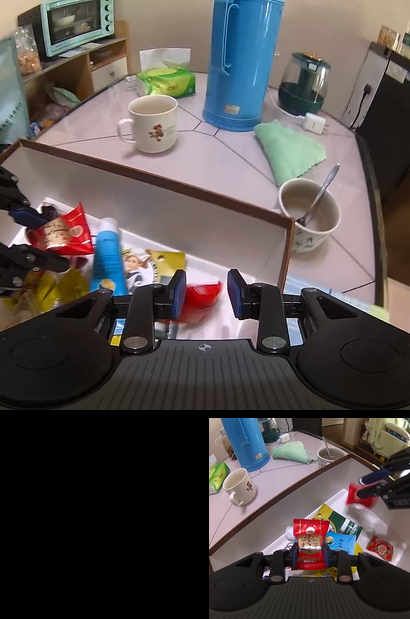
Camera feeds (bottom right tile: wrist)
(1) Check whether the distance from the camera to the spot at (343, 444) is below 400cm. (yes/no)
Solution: yes
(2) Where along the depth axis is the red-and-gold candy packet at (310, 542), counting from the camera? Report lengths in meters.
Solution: 0.142
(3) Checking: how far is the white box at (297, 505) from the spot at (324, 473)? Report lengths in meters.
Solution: 0.075
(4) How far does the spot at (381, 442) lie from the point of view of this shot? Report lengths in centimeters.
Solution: 123.1
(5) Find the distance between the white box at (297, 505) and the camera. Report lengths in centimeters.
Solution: 21.3
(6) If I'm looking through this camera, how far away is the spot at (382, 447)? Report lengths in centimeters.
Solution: 128.7
